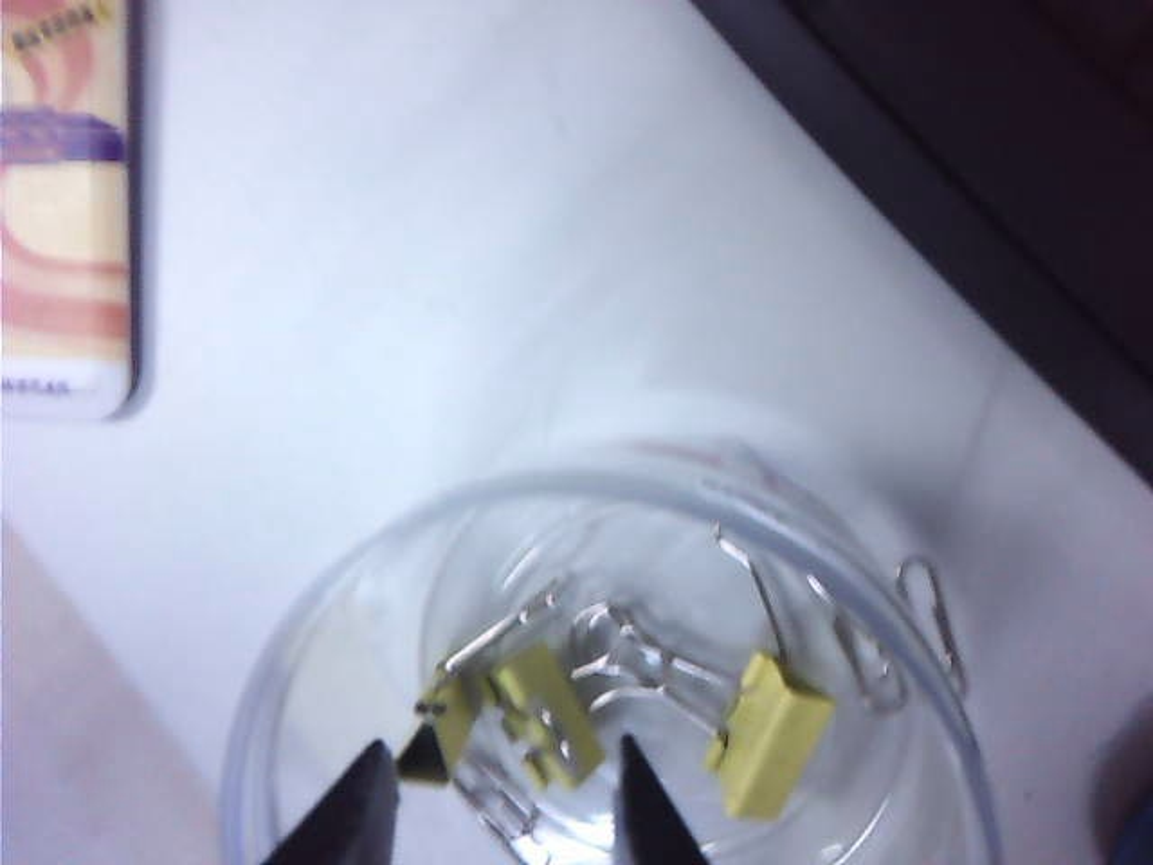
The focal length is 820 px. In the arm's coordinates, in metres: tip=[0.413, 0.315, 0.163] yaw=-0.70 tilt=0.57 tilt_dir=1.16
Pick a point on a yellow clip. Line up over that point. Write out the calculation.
Yellow clip: pixel (779, 719)
Going straight down, the gripper lands at: (610, 615)
Error right in the picture ≈ 0.033 m
Error up in the picture ≈ -0.016 m
Picture right, in the arm's axes = (cos(yaw), sin(yaw)) = (cos(-0.70), sin(-0.70)) = (0.765, -0.644)
Picture up, in the arm's axes = (-sin(yaw), cos(yaw)) = (0.644, 0.765)
Move = error right * picture right + error up * picture up = 0.033 * (0.765, -0.644) + (-0.016) * (0.644, 0.765) = (0.015, -0.033) m
New position = tip + move = (0.413, 0.315) + (0.015, -0.033) = (0.428, 0.282) m
Distance to move = sqrt(0.015^2 + (-0.033)^2) = 0.036 m
Lined up to begin with (within 0.02 m)? 0.036 >= 0.02, so no
